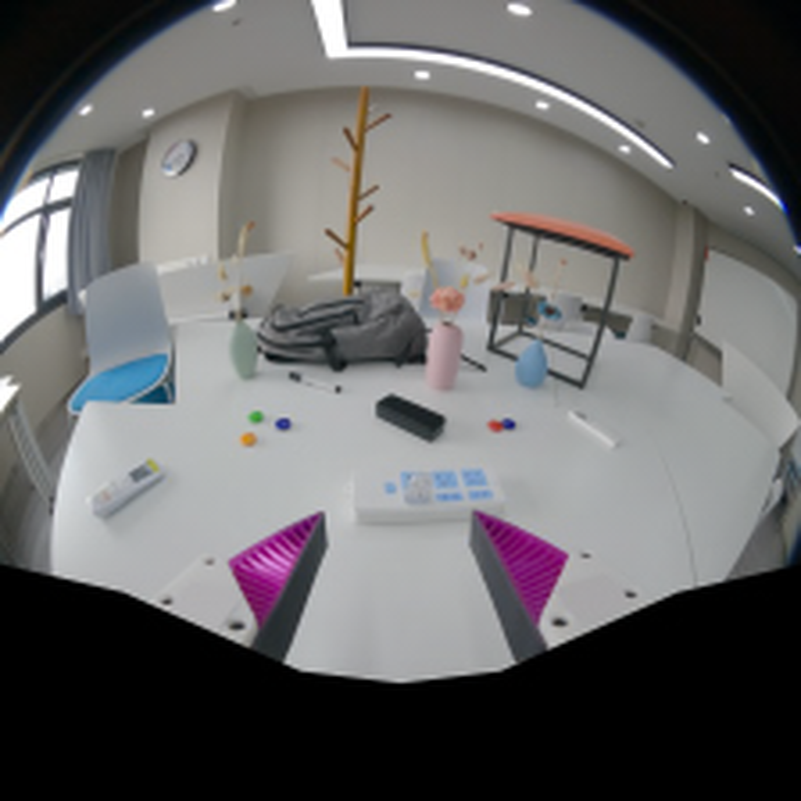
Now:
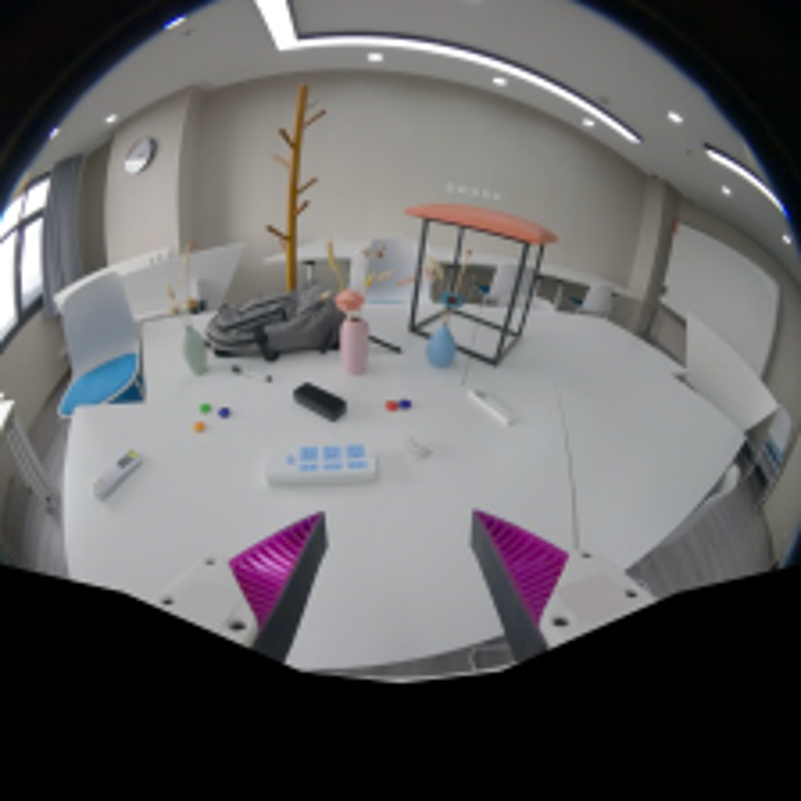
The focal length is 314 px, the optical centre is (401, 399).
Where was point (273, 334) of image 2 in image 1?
[342, 338]
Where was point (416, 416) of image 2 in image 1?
[524, 438]
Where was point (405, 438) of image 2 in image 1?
[519, 462]
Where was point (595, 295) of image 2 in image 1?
[637, 326]
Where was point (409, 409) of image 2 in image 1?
[514, 430]
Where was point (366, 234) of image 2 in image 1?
[416, 257]
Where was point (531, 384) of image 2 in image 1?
[619, 407]
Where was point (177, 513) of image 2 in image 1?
[215, 553]
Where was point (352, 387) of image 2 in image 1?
[443, 404]
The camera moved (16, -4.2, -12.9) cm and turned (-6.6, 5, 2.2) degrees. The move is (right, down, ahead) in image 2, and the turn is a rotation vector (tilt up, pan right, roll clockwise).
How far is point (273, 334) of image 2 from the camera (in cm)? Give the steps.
Same point in image 1: (342, 338)
Lens distortion: too large to triangulate
Depth by eye ≈ 86.4 cm
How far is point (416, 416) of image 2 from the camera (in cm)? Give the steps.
Same point in image 1: (524, 438)
Lens distortion: too large to triangulate
Depth by eye ≈ 75.6 cm
